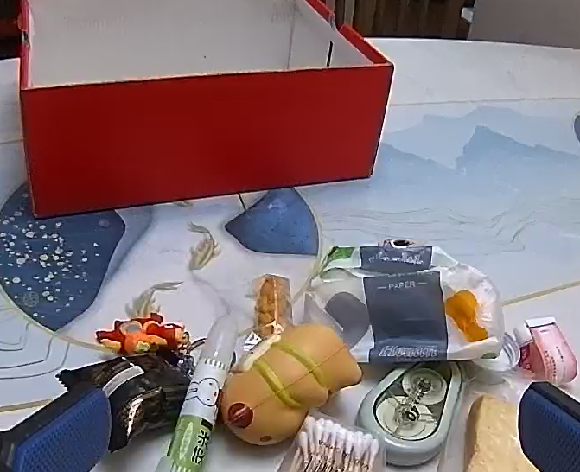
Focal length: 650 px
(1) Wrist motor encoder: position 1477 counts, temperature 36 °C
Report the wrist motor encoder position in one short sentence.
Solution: The wrist motor encoder position is 1477 counts.
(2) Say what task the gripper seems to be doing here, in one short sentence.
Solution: It seems to be picking up small items from the table, probably to put them in the box.
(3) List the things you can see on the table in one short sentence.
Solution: There is a red box, a tissue paper pack, a toy shaped like an animal, a white and green tube, cotton swabs, a correction tape style dispenser, and several small packaged items.
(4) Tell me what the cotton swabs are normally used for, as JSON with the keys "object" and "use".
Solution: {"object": "cotton swabs", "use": "cleaning small areas or applying makeup and ointment"}
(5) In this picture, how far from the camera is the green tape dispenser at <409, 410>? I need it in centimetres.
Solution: Around 34.6 centimeters.
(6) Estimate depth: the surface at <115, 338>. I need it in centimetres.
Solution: Around 37.4 centimeters.
